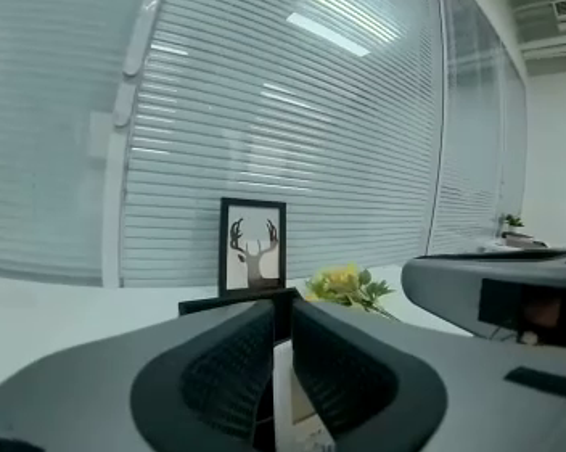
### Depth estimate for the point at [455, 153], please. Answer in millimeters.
961 millimetres.

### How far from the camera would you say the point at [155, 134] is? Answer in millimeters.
414 millimetres.

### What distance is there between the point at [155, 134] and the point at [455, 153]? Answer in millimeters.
1210 millimetres.

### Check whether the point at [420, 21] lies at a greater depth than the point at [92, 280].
Yes.

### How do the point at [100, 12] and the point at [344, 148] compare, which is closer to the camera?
The point at [100, 12].

